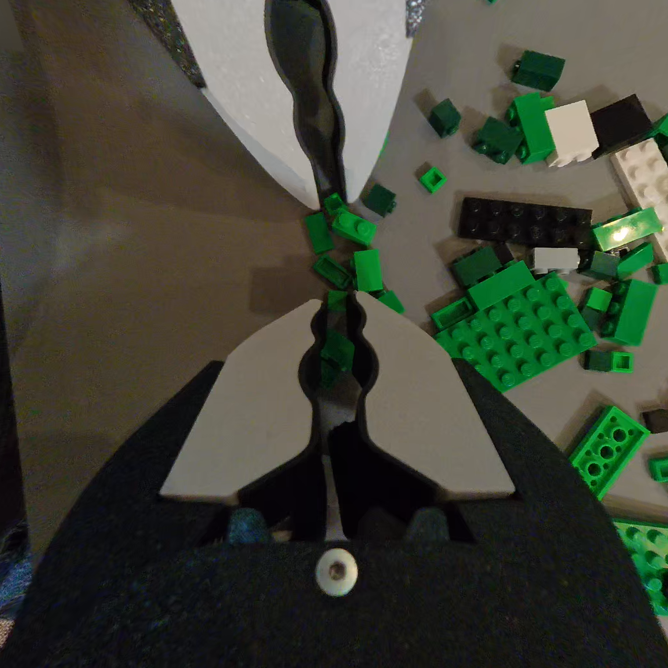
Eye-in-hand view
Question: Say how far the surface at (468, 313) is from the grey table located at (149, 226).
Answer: 139 millimeters

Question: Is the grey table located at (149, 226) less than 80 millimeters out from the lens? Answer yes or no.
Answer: No

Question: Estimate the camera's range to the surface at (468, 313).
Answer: 139 millimeters

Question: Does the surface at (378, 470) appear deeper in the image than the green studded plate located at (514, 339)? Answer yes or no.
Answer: No

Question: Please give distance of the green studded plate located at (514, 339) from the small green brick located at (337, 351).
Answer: 69 millimeters

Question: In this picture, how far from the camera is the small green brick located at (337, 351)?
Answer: 138 millimeters

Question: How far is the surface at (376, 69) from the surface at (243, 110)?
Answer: 43 millimeters

